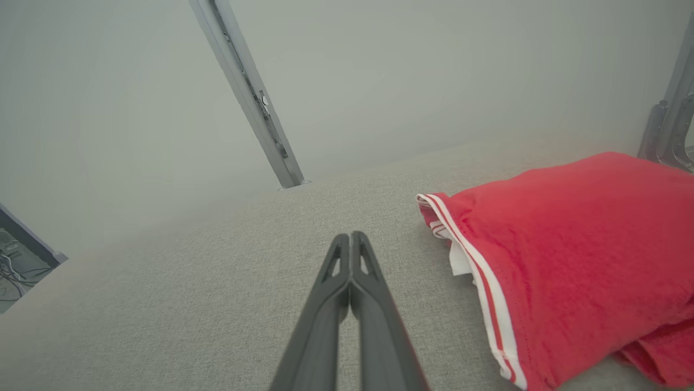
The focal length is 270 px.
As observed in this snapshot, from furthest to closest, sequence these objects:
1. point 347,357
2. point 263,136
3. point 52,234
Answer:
point 52,234, point 263,136, point 347,357

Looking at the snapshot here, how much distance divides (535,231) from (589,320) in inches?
2.49

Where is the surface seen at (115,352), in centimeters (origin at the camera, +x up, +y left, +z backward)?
(-14.8, 25.2, -27.9)

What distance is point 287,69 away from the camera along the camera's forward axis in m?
0.639

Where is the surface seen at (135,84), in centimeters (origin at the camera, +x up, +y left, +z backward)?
(33.2, 53.6, -65.8)

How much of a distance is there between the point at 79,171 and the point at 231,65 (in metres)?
0.625

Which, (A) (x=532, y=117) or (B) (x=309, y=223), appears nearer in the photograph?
(B) (x=309, y=223)

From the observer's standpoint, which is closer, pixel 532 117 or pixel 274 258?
pixel 274 258

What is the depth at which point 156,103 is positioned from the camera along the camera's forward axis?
685 mm

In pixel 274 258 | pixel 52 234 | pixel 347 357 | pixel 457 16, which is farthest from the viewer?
pixel 52 234

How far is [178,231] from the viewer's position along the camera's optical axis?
0.489 meters

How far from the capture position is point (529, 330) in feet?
0.524

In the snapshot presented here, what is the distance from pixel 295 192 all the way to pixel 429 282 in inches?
11.89

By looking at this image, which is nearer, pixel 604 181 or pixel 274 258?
pixel 604 181

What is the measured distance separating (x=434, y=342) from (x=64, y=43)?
3.272 ft

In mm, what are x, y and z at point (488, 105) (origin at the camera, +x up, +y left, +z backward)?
(274, -351, -660)

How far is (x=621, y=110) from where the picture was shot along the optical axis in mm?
643

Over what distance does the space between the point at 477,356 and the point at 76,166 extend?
1136 millimetres

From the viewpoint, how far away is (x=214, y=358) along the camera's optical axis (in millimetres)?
238

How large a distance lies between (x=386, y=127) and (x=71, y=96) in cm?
84.1

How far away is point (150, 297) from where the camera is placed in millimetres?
334

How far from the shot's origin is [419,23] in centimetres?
57.1

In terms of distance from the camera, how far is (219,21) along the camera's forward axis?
0.592m
